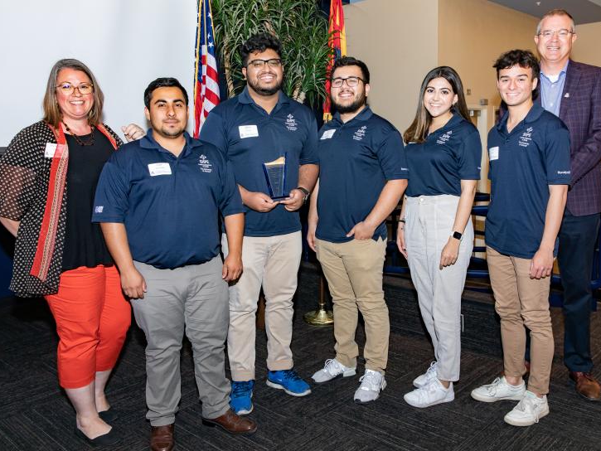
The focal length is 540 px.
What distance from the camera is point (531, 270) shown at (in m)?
2.40

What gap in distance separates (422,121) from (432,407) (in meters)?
1.44

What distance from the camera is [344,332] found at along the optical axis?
2.99 meters

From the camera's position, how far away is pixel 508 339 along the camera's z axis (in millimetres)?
2699

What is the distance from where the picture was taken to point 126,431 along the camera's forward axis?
2.58 m

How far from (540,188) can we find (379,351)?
114 cm

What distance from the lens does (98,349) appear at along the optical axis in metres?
2.51

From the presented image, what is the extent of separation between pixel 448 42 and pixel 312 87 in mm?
4090

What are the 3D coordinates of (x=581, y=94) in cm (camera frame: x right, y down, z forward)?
(137, -64, 263)

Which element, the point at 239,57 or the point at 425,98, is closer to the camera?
the point at 425,98

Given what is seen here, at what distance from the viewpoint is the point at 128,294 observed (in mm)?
2218

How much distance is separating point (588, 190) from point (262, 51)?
175 cm

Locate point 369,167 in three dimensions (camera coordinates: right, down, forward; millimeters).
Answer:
(343, -292, 2683)

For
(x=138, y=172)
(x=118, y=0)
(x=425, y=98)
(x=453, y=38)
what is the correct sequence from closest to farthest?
(x=138, y=172)
(x=425, y=98)
(x=118, y=0)
(x=453, y=38)

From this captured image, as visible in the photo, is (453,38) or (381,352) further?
(453,38)

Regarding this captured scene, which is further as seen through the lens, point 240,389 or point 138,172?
point 240,389

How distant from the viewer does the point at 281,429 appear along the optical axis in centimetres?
256

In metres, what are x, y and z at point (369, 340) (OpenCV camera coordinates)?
(0.37, 0.61, 2.86)

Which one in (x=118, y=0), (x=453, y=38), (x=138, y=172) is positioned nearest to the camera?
(x=138, y=172)

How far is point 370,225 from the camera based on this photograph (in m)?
2.66

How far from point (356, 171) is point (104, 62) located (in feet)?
6.51

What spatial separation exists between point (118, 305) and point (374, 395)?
136 cm

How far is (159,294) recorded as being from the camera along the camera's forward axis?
7.37 feet
